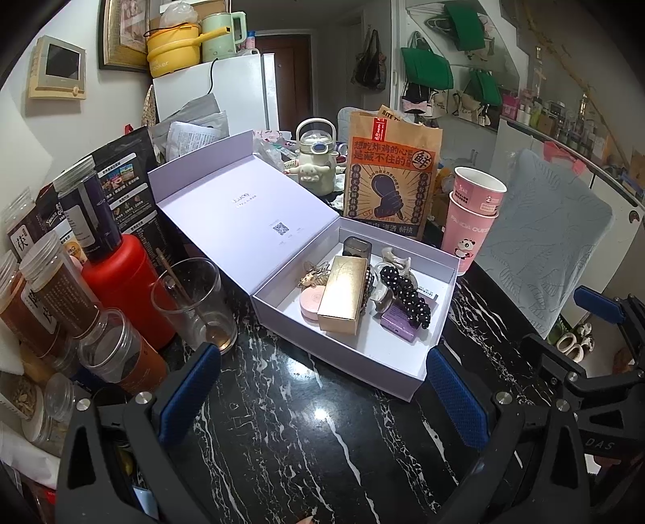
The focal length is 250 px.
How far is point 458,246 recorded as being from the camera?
0.35 m

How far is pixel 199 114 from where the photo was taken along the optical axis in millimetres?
461

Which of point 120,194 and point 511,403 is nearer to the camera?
point 511,403

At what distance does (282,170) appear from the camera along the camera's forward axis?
52.2 centimetres

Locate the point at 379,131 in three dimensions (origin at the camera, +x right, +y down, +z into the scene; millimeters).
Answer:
(89, -215, 326)

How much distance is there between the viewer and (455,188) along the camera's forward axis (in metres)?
0.32

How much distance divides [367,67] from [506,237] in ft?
6.29

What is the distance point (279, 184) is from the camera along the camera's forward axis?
41.8 centimetres

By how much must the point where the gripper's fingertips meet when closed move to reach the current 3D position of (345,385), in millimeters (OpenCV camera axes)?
(28, 97, 139)

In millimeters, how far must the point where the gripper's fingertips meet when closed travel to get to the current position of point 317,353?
174

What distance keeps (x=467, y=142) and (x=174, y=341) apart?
2.48 m

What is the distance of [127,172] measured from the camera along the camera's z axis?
0.26m

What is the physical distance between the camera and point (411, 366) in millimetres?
279

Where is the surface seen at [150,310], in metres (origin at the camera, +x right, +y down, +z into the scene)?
(-0.218, 0.049, 0.260)

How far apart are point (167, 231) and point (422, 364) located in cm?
43.0

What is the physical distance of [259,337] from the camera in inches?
12.59

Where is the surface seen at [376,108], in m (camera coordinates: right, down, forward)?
(0.509, -1.519, 1.886)

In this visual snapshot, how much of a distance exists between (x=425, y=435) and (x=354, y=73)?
255.6cm

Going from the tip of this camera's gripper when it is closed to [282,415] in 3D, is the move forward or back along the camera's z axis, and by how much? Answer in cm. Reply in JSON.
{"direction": "forward", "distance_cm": 11.1}

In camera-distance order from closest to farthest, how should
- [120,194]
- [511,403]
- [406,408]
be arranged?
[511,403] → [406,408] → [120,194]

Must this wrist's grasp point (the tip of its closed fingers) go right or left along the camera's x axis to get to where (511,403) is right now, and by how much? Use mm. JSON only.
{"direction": "right", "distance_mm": 64}

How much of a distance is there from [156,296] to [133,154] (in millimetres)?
223

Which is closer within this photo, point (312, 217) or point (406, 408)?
point (406, 408)

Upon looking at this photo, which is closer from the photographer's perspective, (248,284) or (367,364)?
(367,364)

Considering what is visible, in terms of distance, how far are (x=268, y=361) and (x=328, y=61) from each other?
3.54 m

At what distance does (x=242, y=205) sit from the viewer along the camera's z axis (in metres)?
0.36

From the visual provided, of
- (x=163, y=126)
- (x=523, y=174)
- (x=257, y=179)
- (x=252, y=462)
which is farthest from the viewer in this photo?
(x=523, y=174)
